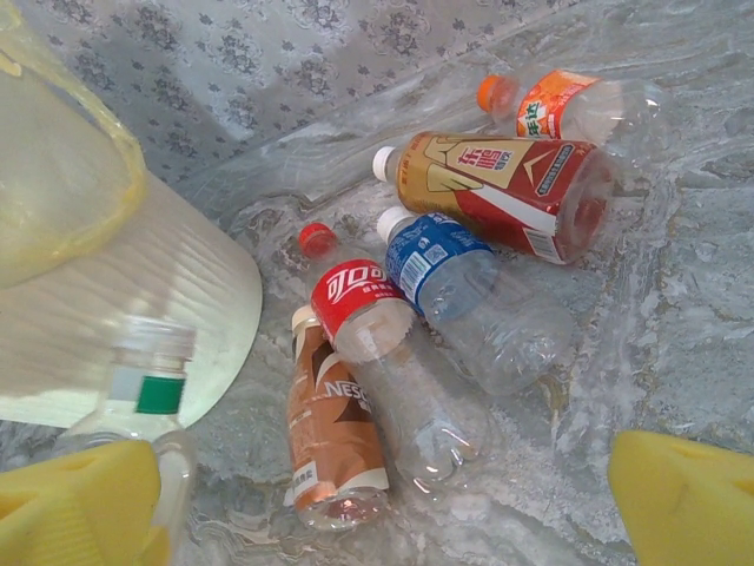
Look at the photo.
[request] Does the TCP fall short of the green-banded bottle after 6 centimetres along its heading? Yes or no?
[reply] yes
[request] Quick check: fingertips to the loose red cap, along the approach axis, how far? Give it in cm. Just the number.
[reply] 29.6
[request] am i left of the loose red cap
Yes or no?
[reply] no
